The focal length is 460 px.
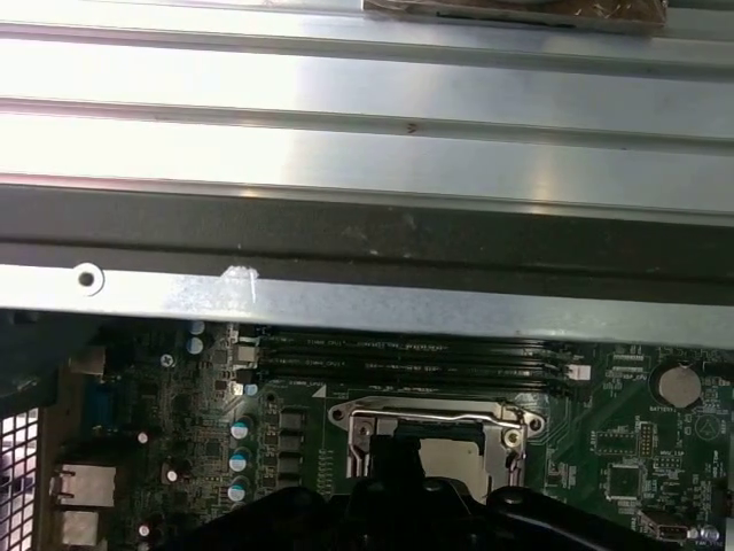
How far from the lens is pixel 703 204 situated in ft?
0.792

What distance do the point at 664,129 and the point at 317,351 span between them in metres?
0.221

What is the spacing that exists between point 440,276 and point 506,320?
1.2 centimetres

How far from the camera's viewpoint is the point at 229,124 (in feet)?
0.789

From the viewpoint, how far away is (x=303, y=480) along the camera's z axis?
0.214 m

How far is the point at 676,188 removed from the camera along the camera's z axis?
241mm

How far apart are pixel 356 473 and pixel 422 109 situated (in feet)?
0.614

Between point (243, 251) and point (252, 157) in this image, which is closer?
point (243, 251)

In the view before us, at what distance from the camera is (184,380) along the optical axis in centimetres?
21.5

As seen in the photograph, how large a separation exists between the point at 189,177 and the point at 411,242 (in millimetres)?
203

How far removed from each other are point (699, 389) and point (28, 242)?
259 millimetres

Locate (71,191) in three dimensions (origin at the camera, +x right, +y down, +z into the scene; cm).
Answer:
(-4.3, -1.3, 6.6)

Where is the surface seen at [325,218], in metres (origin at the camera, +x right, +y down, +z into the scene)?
(-0.006, -0.009, 0.066)

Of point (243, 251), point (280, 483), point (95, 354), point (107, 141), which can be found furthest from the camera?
point (107, 141)

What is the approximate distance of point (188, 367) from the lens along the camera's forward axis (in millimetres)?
215

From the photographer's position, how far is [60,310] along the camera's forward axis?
0.223 ft

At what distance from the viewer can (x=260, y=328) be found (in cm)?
20.5

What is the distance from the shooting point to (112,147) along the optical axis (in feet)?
0.777

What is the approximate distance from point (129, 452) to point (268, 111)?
17.9 centimetres

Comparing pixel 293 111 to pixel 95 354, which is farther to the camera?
pixel 293 111

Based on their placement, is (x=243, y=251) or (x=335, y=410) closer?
(x=243, y=251)

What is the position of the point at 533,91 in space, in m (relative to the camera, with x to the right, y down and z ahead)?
(0.092, -0.102, 0.244)

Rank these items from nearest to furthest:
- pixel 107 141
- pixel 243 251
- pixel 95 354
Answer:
pixel 243 251 → pixel 95 354 → pixel 107 141
